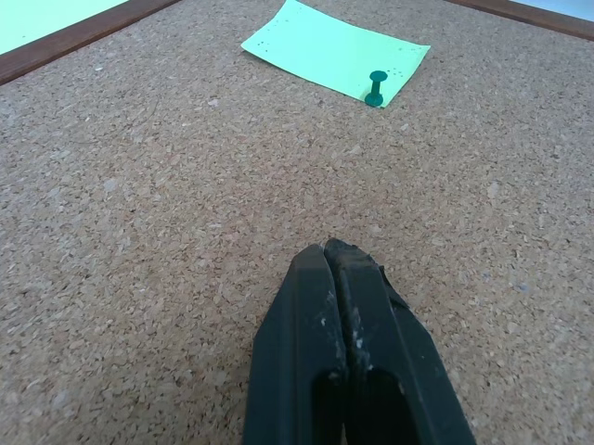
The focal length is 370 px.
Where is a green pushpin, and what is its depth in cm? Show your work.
Position in the image: (376, 90)
Edge pixels: (372, 106), (379, 70)
Span in the image = √((379 − 372)² + (106 − 70)²) = 37 px
Physical span ≈ 1.6 cm
Distance = focal length × physical span / span in the image = 370 × 1.6 / 37 = 16.0 cm
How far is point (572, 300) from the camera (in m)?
0.10
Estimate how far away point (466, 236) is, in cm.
11.4
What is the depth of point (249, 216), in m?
0.12
